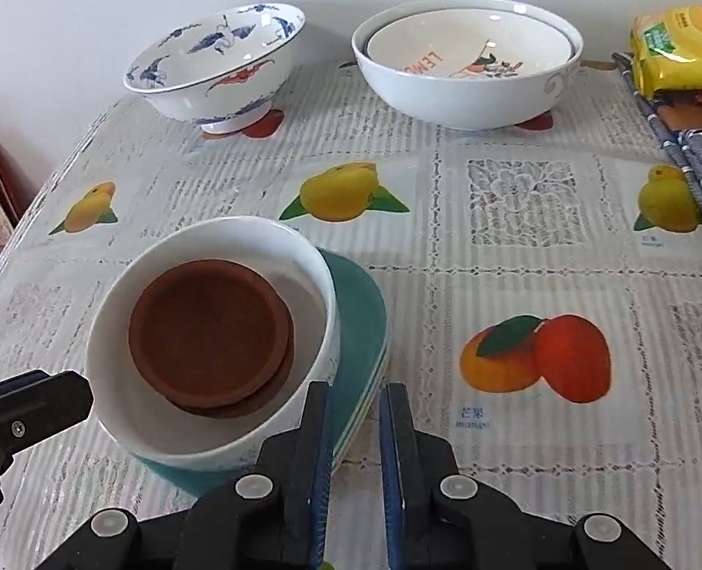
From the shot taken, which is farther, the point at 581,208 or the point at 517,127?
the point at 517,127

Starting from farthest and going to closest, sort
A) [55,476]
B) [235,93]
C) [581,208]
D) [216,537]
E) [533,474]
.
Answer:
[235,93] > [581,208] > [55,476] > [533,474] > [216,537]

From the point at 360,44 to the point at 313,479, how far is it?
14.73 inches

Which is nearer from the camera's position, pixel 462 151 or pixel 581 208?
pixel 581 208

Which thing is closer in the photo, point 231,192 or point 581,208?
point 581,208

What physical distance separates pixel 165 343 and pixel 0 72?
25.78 inches

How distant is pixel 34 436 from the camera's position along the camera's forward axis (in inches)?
4.79

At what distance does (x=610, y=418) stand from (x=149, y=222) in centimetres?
35.5

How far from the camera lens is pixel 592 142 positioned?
335 millimetres

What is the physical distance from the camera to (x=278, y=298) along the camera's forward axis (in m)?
0.210

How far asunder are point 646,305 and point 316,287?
19.5 cm

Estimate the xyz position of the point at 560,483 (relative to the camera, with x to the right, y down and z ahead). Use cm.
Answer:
(9.9, 9.6, 19.3)

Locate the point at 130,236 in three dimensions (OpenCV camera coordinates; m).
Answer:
(-0.181, -0.039, 0.352)

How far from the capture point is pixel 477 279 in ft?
0.896

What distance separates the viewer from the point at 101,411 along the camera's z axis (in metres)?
0.174

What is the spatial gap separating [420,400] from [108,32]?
567 millimetres

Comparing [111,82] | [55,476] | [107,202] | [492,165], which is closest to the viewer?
[55,476]

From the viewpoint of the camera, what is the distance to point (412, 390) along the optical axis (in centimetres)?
23.8

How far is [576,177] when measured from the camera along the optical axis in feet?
1.017

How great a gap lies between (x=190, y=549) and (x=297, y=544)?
0.017m

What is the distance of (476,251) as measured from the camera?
286 mm

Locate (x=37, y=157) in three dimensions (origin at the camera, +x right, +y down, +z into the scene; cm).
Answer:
(-52.7, -21.2, 63.6)

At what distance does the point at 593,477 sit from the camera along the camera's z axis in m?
0.190
